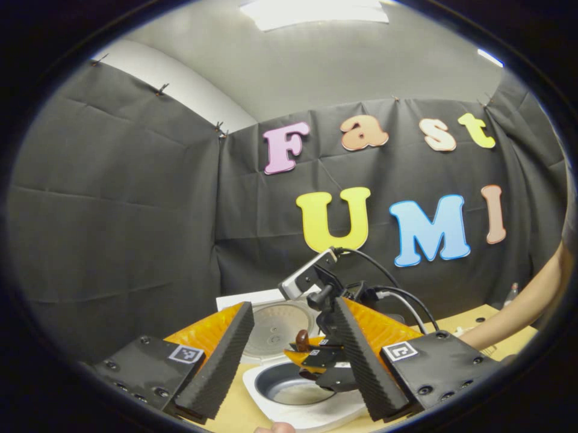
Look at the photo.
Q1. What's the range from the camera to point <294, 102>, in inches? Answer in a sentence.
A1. In this image, the depth of point <294, 102> is roughly 88.8 inches.

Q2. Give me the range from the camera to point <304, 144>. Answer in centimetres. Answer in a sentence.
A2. Point <304, 144> is at a depth of 101.8 centimetres.

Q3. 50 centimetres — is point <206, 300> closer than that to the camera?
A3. Nope

